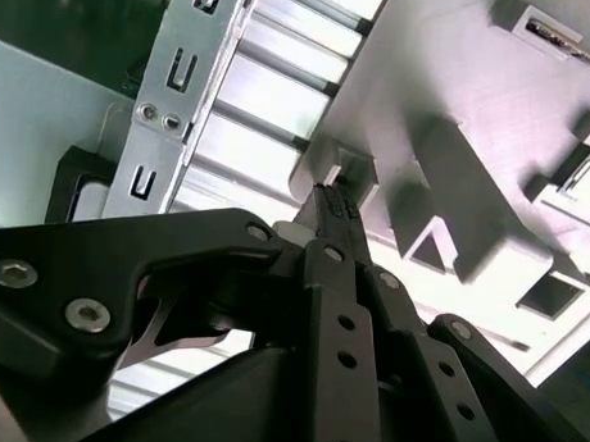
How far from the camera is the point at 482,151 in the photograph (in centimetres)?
32.8

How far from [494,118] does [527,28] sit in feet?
0.198

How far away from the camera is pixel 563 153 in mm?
327

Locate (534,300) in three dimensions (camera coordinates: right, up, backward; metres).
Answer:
(0.172, -0.057, -0.362)

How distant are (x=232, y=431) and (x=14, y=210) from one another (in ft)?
0.470

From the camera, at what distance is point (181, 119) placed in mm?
144

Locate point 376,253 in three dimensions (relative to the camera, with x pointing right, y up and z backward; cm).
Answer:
(6.1, -2.4, -37.8)

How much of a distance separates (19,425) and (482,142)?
0.311 m

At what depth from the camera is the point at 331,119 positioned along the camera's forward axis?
319 millimetres

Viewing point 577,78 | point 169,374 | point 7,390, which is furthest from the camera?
point 169,374

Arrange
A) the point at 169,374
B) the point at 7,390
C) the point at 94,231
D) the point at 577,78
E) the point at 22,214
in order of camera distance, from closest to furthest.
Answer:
the point at 7,390 < the point at 94,231 < the point at 22,214 < the point at 577,78 < the point at 169,374

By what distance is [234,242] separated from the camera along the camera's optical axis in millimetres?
108

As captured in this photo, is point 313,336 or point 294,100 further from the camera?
point 294,100

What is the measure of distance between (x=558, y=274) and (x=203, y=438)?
1.054 feet

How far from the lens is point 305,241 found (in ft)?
0.446

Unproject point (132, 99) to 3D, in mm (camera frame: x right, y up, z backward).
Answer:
(-49, 37, -156)

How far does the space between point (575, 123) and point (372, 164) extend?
5.03 inches

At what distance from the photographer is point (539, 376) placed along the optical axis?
44.2 centimetres

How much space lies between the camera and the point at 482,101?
31.1 cm

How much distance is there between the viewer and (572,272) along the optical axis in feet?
1.115

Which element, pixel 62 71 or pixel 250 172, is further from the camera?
pixel 250 172

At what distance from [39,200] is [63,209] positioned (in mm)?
17

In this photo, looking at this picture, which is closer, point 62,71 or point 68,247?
point 68,247
